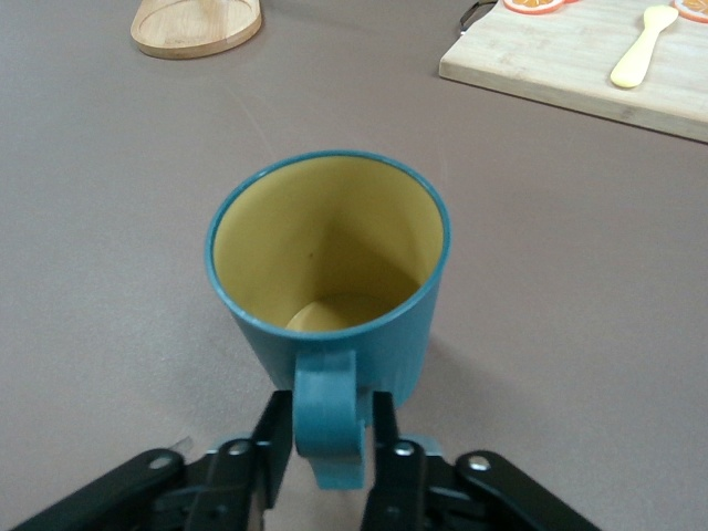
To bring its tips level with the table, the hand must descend 3 centimeters.
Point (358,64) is 0 centimeters above the table.
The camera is 20 centimeters above the table.
